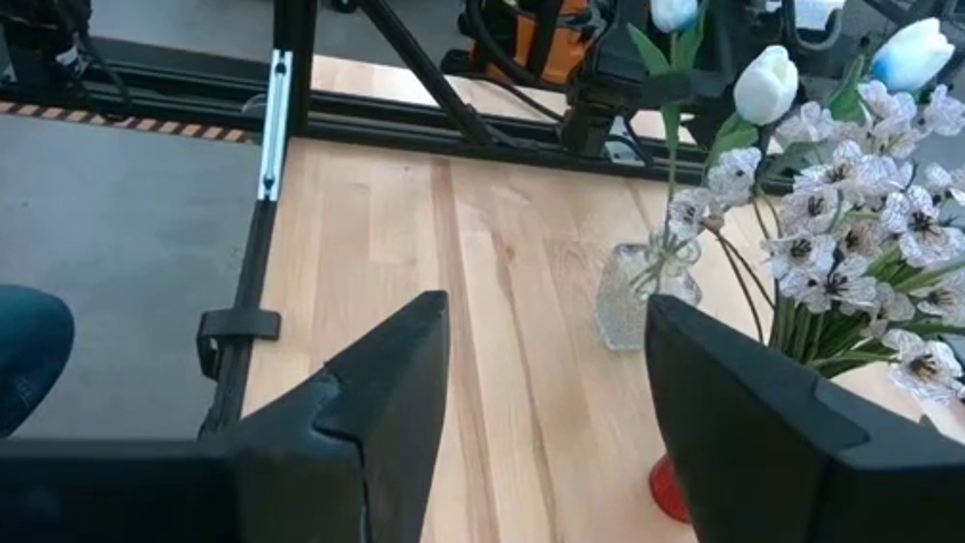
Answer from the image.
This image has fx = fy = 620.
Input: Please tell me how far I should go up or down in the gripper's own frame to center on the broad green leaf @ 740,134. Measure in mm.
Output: 41 mm down.
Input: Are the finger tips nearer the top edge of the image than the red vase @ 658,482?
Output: Yes.
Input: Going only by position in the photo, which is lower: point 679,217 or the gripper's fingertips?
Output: The gripper's fingertips.
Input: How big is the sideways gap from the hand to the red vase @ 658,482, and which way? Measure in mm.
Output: 116 mm to the right.
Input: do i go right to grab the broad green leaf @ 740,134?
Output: Yes.
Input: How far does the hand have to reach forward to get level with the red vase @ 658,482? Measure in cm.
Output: 27.9 cm.
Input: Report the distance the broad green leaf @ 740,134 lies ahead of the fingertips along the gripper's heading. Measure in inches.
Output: 11.8 in.
